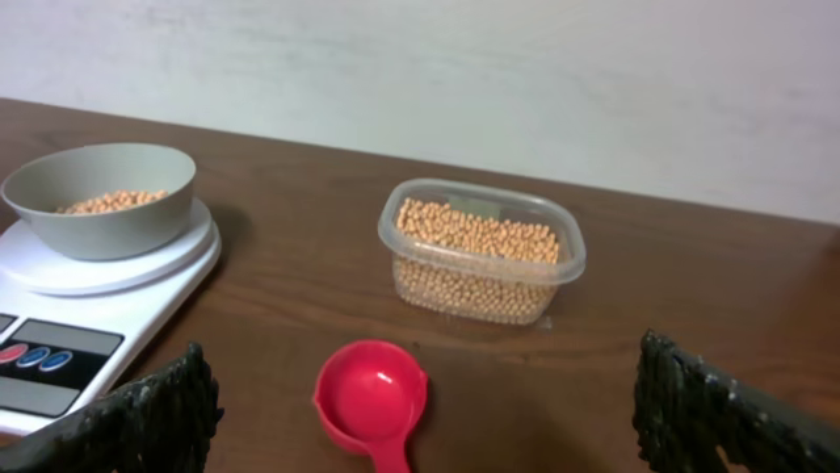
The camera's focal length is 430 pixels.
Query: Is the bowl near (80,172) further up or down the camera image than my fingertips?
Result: up
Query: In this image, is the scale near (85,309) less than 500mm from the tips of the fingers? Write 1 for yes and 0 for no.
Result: 1
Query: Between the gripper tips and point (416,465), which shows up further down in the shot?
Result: point (416,465)
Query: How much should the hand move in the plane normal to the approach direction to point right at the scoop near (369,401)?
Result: left: 30mm and down: 133mm
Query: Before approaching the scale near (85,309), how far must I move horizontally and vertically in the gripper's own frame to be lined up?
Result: left: 223mm and down: 93mm
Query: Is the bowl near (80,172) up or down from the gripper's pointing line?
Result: down
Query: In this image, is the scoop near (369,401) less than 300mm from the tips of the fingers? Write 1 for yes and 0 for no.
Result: 1
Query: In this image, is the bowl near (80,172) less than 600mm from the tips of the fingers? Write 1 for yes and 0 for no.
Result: 1
